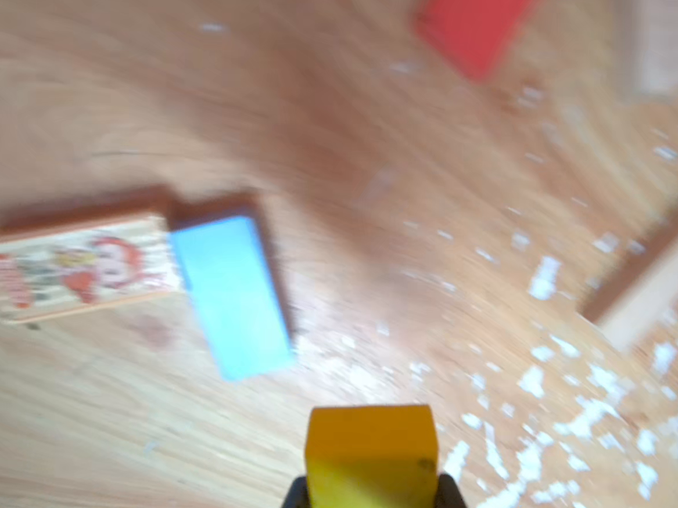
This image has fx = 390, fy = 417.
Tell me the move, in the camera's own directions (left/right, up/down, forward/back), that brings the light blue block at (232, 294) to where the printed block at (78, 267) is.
Left: 48 mm; up: 9 mm; back: 13 mm.

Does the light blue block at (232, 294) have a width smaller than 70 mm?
Yes.

